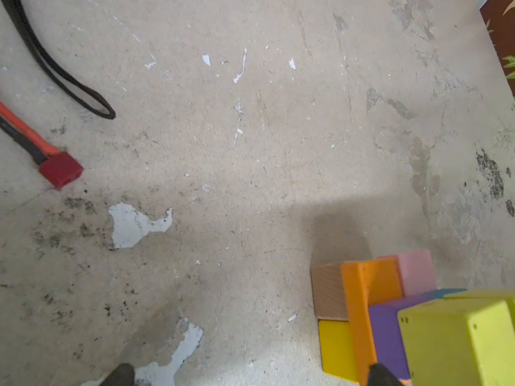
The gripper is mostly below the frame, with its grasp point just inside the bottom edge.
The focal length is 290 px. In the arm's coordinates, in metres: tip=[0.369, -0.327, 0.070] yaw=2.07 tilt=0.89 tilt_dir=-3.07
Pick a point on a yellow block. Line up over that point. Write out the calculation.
Yellow block: pixel (334, 331)
Going straight down, the gripper lands at: (196, 364)
Offset right in the image ≈ 0.077 m
Offset up in the image ≈ 0.013 m
Image right, in the arm's axes = (cos(yaw), sin(yaw)) = (cos(2.07), sin(2.07)) = (-0.479, 0.878)
Image up, in the arm's axes = (-sin(yaw), cos(yaw)) = (-0.878, -0.479)
Move = offset right × image right + offset up × image up = 0.077 × (-0.479, 0.878) + 0.013 × (-0.878, -0.479) = (-0.048, 0.061) m
Goal = tip + move = (0.369, -0.327) + (-0.048, 0.061) = (0.321, -0.266) m
Distance to move = √((-0.048)² + 0.061²) = 0.078 m
Lined up before moving (within 0.02 m)? 0.078 ≥ 0.02, so no
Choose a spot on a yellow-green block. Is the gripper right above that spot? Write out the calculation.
Yellow-green block: pixel (457, 335)
Going straight down, the gripper lands at: (196, 364)
Offset right in the image ≈ 0.070 m
Offset up in the image ≈ 0.014 m
Image right, in the arm's axes = (cos(yaw), sin(yaw)) = (cos(2.07), sin(2.07)) = (-0.479, 0.878)
Image up, in the arm's axes = (-sin(yaw), cos(yaw)) = (-0.878, -0.479)
Move = offset right × image right + offset up × image up = 0.070 × (-0.479, 0.878) + 0.014 × (-0.878, -0.479) = (-0.046, 0.055) m
Goal = tip + move = (0.369, -0.327) + (-0.046, 0.055) = (0.323, -0.272) m
Distance to move = √((-0.046)² + 0.055²) = 0.072 m
Lined up (within 0.02 m)? 0.072 ≥ 0.02, so no
